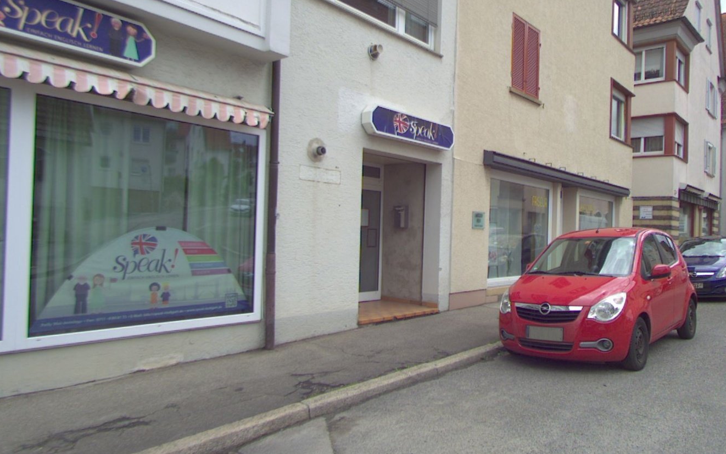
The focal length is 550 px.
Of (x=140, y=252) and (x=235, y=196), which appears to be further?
(x=235, y=196)

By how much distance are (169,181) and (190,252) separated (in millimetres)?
750

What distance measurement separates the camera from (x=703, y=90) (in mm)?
23527

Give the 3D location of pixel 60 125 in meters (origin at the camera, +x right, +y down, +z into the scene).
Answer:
(-2.68, -0.88, 5.16)

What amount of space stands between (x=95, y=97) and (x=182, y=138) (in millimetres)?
954

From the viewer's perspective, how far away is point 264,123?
21.6ft

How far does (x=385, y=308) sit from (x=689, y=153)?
1914cm

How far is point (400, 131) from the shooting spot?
8006 mm

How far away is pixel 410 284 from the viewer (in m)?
9.60

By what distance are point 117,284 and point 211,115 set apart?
188 centimetres

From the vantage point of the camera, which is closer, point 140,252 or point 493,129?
point 140,252

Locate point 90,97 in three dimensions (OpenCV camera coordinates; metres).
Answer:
(-2.44, -1.13, 5.19)

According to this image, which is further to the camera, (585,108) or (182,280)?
(585,108)

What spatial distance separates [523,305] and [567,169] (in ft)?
22.9

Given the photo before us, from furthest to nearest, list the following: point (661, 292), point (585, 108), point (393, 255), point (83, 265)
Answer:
point (585, 108) > point (393, 255) > point (661, 292) > point (83, 265)

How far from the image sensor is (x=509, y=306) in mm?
6520

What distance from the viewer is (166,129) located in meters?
5.91

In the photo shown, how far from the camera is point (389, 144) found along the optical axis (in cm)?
813

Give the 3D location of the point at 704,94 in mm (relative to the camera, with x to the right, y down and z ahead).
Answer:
(15648, -5859, 23557)

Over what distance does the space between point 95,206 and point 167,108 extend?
1.14 metres

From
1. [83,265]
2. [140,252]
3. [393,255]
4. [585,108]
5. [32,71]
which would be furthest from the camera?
[585,108]

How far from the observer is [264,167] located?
6.56 meters

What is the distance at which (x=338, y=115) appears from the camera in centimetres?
739
